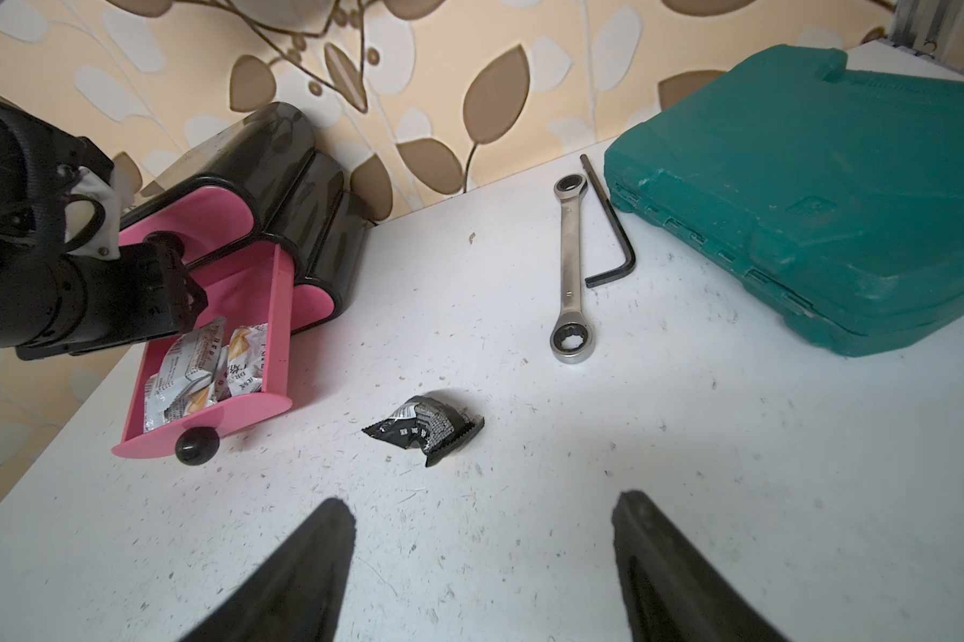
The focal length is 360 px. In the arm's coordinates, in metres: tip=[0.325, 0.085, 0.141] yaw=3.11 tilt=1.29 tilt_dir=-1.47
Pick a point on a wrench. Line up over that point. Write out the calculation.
Wrench: pixel (573, 337)
Going straight down, the gripper lands at: (584, 613)
Gap right in the picture: about 0.026 m (measured in the arm's xy plane; from this camera angle, the point appears left of the landing spot)
Gap up in the picture: about 0.164 m
Picture right, in the arm's axes = (cos(yaw), sin(yaw)) = (cos(3.11), sin(3.11)) = (-1.000, 0.032)
Picture up, in the arm's axes = (-sin(yaw), cos(yaw)) = (-0.032, -1.000)
Move = gap right * picture right + gap up * picture up = 0.026 * (-1.000, 0.032) + 0.164 * (-0.032, -1.000) = (-0.031, -0.163) m
New position = tip + move = (0.325, 0.085) + (-0.031, -0.163) = (0.294, -0.078) m
Length of the move = sqrt((-0.031)^2 + (-0.163)^2) = 0.166 m
Lined up before moving (within 0.02 m)? 0.166 >= 0.02, so no
